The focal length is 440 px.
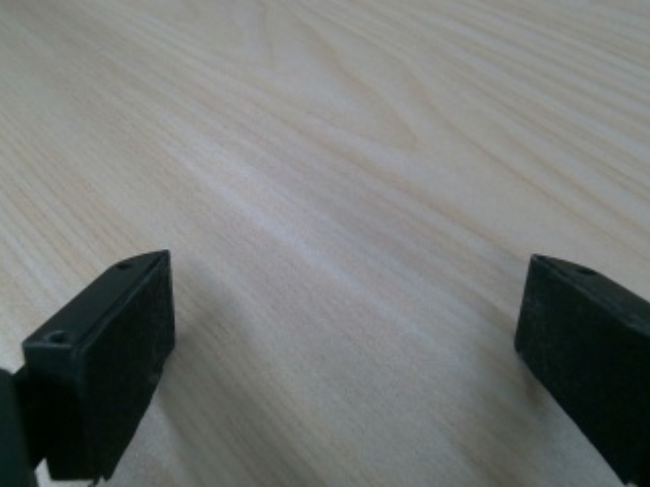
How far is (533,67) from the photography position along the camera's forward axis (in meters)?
0.152

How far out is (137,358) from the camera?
7.3 centimetres

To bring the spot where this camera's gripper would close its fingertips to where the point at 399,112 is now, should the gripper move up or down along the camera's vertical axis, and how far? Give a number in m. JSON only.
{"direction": "up", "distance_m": 0.050}

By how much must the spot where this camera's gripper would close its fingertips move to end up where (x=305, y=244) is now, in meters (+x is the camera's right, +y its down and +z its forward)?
(-0.008, -0.008, 0.003)

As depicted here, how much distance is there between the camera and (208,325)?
104 millimetres

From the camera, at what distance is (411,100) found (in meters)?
0.142

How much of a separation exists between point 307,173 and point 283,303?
0.040 meters

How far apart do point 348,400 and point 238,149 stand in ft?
0.252

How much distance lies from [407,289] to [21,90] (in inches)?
5.41

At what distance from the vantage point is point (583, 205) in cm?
12.6

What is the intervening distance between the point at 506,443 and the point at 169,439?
0.236 feet

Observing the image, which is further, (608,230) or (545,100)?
(545,100)

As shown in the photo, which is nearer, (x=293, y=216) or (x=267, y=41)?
(x=293, y=216)

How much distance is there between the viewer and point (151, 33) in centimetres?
15.3

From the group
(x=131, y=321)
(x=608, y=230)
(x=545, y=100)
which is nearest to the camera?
(x=131, y=321)

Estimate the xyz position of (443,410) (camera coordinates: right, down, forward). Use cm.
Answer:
(2.6, 3.7, 9.8)

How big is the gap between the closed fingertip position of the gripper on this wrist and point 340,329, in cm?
1.4

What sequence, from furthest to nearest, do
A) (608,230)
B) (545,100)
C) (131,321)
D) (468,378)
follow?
(545,100)
(608,230)
(468,378)
(131,321)

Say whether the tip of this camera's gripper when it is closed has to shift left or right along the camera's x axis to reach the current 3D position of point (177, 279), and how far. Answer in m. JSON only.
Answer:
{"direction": "left", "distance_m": 0.040}

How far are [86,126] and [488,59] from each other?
0.438ft

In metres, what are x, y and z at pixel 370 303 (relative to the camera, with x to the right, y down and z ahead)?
(0.011, 0.015, 0.109)

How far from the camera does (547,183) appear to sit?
12.9cm

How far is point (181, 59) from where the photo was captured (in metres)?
0.147

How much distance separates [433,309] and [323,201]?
4.1 centimetres

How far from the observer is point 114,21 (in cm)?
15.6

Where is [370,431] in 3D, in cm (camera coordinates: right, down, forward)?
(1.0, 4.0, 9.5)
